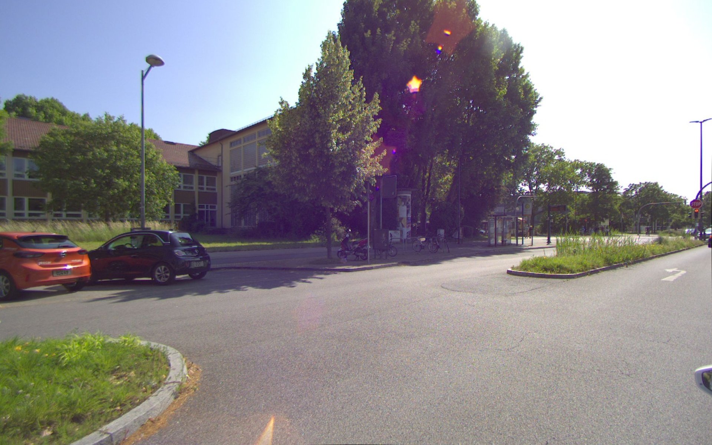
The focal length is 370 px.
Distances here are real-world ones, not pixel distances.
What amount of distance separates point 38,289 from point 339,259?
8.97 metres

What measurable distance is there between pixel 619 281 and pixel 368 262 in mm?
7657

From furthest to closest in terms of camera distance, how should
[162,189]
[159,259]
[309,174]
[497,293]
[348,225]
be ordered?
[348,225] → [162,189] → [309,174] → [159,259] → [497,293]

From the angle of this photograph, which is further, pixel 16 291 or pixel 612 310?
pixel 16 291

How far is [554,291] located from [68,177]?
29536mm

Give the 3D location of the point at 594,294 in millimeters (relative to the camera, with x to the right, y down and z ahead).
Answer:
(4937, 1398, 7650)

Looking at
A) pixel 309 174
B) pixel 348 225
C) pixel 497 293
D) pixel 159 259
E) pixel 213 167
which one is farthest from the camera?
pixel 213 167

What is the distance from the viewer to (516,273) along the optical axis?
10.4 m

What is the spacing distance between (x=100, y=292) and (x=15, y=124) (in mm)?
49273

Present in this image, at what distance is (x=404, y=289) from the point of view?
8.01m

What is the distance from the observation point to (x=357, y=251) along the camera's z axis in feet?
52.0

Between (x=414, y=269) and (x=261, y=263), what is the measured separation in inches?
235

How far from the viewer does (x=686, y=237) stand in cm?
2766

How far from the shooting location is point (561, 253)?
12.9 m

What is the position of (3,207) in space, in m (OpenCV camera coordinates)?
(-37.78, -1.80, 38.83)

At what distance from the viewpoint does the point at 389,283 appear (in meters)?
8.85

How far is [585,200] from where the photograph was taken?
245 feet

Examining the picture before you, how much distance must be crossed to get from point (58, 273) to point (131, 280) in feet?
7.70

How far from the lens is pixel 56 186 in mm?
23726

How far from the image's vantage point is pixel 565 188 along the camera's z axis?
74.4m

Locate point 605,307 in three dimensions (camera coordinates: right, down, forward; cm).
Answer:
(439, 141, 648)

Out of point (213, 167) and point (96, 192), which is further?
point (213, 167)

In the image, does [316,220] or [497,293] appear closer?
[497,293]
